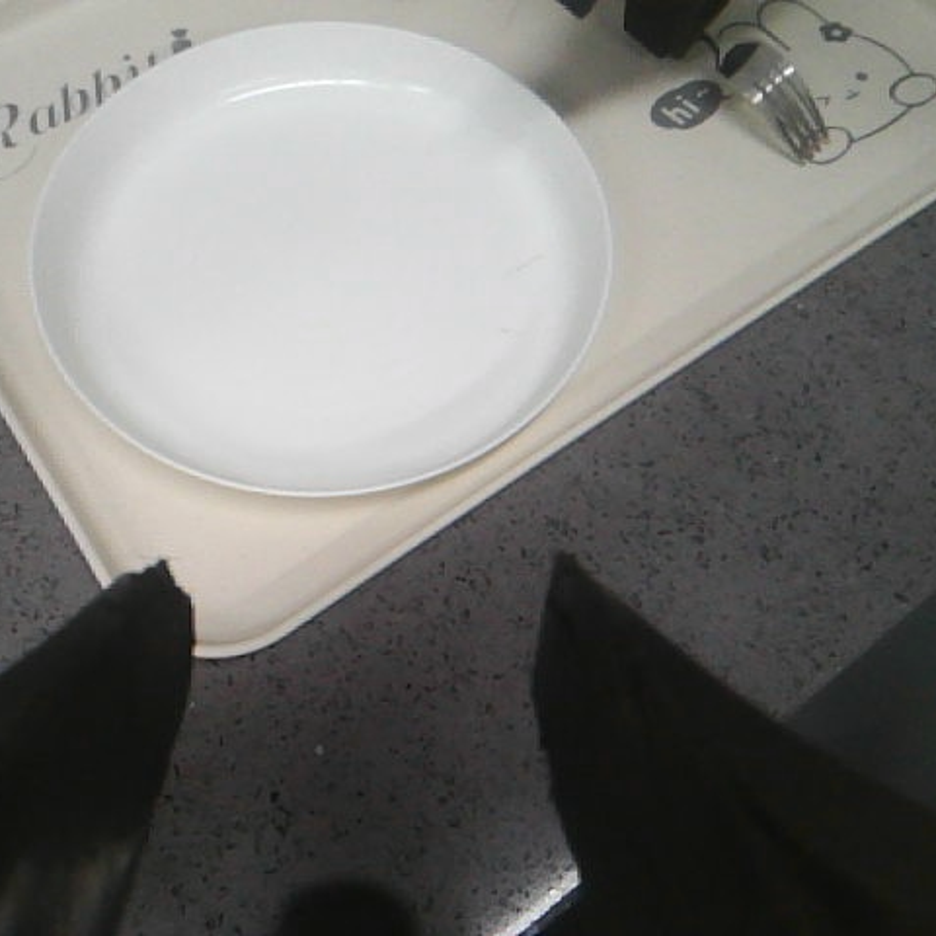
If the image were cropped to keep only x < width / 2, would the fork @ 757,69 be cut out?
yes
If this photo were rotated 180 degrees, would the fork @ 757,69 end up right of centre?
no
